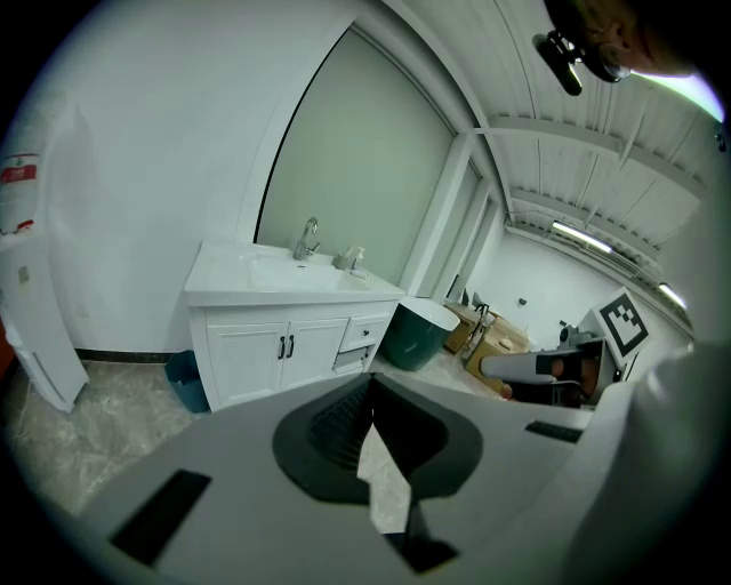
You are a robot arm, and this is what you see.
(1) Which is further into the scene, the surface at (395, 130) or the sink at (274, 266)?
Solution: the surface at (395, 130)
(2) How far does the sink at (274, 266) sit from the surface at (395, 130)?
Solution: 1.43m
(3) If I drew a straight line from the surface at (418, 245) to the surface at (482, 203), how long would it be?
Solution: 1.53m
(4) Let me know the depth of the surface at (493, 352).
Solution: 1.70m
